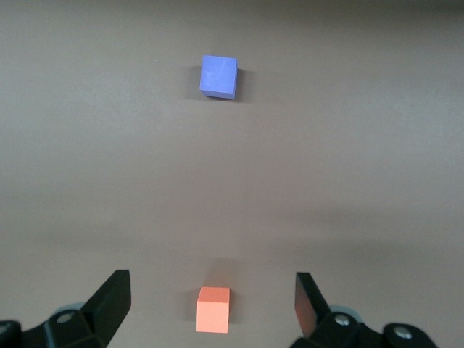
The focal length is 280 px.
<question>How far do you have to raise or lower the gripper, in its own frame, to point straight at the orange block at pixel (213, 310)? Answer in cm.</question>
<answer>Down 24.2 centimeters</answer>
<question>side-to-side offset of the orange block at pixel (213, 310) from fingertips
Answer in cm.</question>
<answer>Left 2.5 centimeters</answer>
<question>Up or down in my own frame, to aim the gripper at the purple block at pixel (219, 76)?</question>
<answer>Up</answer>
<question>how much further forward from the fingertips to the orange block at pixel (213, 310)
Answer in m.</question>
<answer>0.347 meters</answer>
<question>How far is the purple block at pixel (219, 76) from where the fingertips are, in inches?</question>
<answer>15.7 inches</answer>
